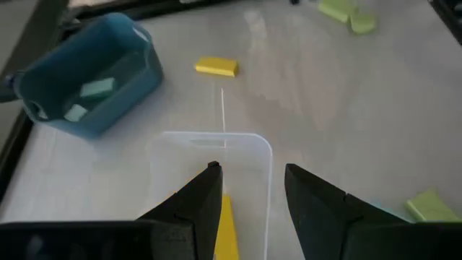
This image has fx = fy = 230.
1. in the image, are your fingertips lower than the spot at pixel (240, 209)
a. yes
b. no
b
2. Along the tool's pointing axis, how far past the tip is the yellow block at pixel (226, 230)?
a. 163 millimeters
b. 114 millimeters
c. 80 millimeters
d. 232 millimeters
b
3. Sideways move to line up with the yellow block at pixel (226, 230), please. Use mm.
Left 18 millimeters.
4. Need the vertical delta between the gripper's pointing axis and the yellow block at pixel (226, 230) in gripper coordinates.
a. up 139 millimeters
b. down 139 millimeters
b
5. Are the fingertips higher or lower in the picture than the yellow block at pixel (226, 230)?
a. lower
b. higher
b
